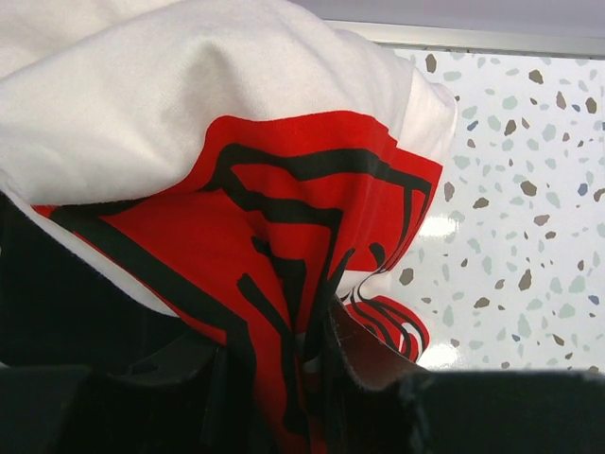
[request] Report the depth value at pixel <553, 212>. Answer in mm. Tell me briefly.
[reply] Roughly 412 mm from the viewpoint.
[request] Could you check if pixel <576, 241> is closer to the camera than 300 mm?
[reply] No.
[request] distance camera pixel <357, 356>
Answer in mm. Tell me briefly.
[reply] 77 mm.
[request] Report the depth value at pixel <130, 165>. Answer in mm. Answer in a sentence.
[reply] I'd say 100 mm.
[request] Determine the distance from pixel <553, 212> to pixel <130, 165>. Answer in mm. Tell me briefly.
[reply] Around 451 mm, point to point.
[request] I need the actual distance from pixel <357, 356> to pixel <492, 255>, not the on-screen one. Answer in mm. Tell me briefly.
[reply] 373 mm or so.
